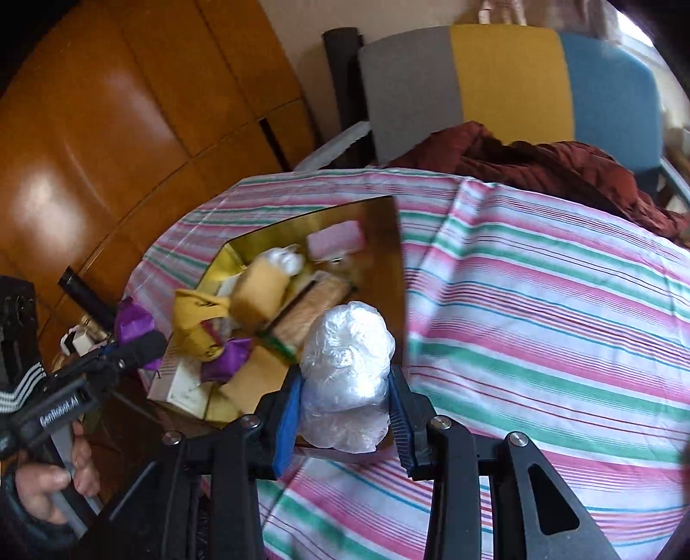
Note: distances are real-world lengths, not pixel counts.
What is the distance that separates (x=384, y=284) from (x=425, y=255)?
0.061 m

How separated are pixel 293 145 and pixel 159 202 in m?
0.748

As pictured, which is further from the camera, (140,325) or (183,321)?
(183,321)

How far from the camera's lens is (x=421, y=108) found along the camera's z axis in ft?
2.354

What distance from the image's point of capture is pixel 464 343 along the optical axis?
0.212 meters

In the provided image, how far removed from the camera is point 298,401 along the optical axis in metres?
0.102

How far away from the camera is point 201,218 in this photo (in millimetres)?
706

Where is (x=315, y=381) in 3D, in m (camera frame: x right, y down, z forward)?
(-0.011, 0.032, 0.103)

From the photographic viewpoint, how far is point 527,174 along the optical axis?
0.356 metres

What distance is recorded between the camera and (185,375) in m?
0.237

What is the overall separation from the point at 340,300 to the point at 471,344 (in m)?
0.142

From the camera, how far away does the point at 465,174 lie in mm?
438

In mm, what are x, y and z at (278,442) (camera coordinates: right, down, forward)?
(-20, 43, 71)

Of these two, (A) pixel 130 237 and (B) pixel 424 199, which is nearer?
(B) pixel 424 199

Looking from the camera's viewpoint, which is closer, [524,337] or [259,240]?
[524,337]

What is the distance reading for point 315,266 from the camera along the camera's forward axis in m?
0.345

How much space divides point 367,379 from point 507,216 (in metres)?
0.317
